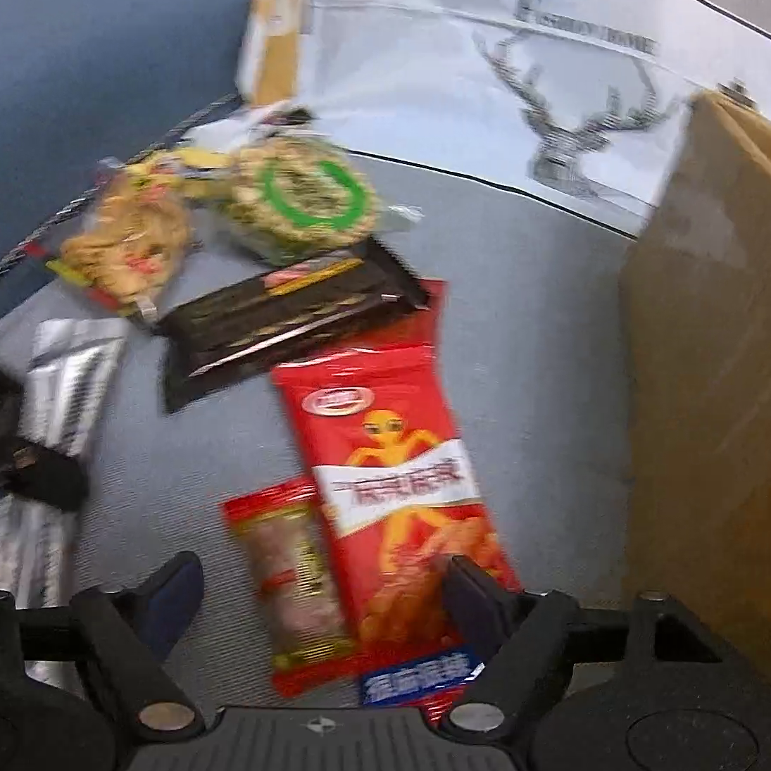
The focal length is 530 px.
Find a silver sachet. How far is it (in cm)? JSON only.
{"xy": [75, 384], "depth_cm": 18.8}
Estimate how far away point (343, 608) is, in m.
0.155
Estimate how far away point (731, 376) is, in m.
0.126
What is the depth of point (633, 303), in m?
0.245
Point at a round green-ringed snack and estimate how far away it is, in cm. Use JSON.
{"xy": [308, 194], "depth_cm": 24.3}
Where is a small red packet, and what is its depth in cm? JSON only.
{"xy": [293, 581], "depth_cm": 16.0}
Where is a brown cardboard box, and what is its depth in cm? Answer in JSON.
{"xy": [751, 391], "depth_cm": 11.3}
